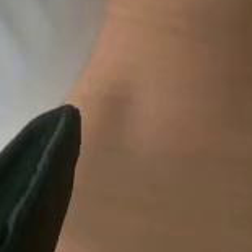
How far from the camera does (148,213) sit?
7.04 inches

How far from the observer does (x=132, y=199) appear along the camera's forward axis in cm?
18.3

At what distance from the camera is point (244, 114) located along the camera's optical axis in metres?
0.190

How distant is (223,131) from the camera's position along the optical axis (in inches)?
7.41

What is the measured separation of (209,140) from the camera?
0.188 meters

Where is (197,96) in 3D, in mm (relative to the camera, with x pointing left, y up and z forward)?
(-27, 11, 196)

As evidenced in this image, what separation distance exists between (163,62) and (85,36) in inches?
1.19

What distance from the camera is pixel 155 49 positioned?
20.6 cm

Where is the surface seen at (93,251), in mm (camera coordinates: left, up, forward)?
(10, -41, 176)

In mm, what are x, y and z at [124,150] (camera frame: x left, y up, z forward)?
(0, -9, 192)

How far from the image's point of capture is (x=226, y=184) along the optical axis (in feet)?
0.586

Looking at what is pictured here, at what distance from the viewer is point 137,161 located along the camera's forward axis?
0.189 meters

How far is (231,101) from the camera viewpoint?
0.631 ft
